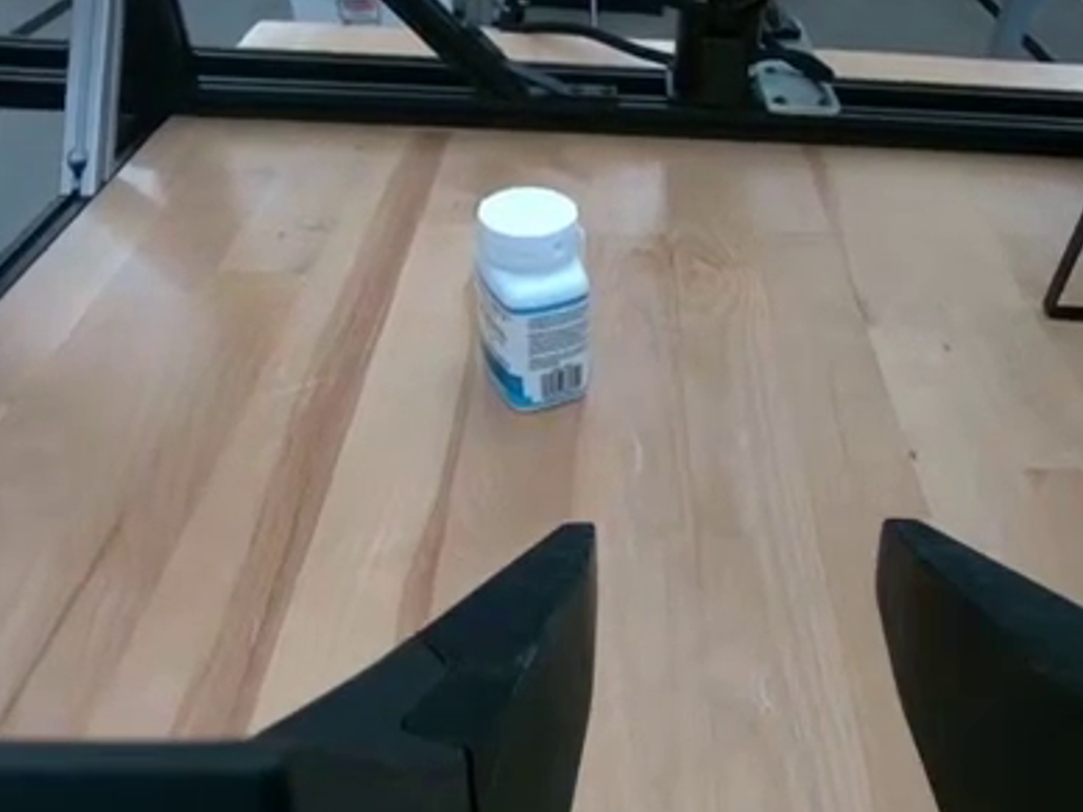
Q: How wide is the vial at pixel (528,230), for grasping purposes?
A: 4.3 cm.
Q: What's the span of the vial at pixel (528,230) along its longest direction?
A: 9.2 cm.
